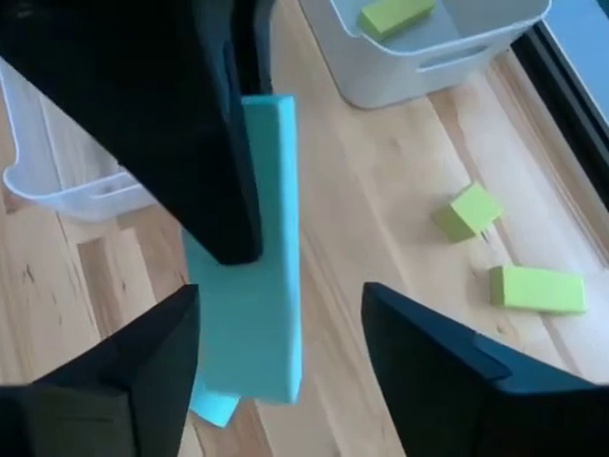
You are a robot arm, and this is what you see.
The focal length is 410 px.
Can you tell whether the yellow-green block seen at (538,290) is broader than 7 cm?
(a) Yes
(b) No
(b)
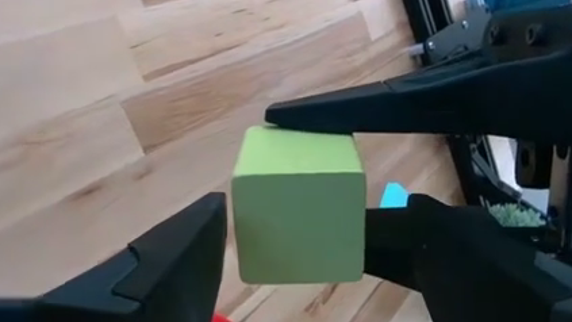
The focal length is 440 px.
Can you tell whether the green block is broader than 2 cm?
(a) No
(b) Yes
(b)
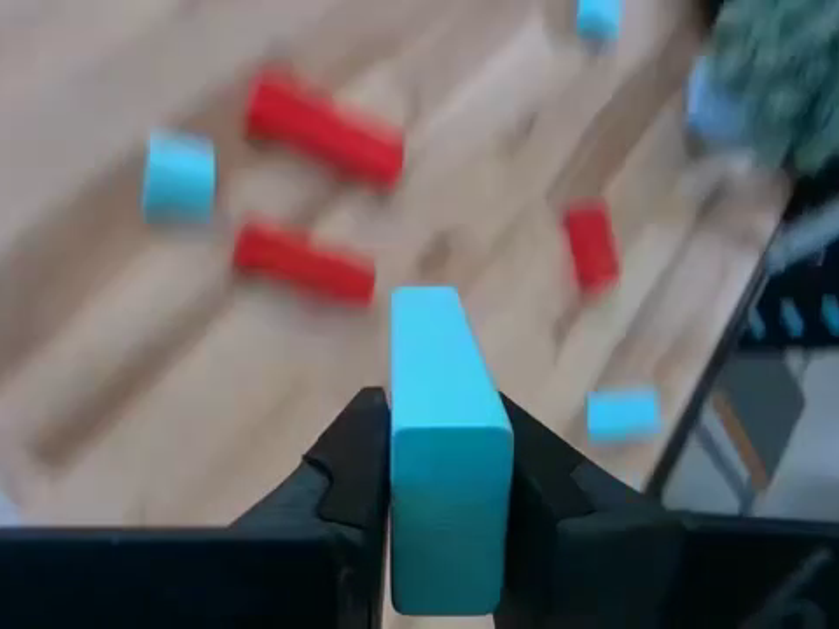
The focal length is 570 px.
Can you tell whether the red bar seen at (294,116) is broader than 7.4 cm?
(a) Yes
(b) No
(b)
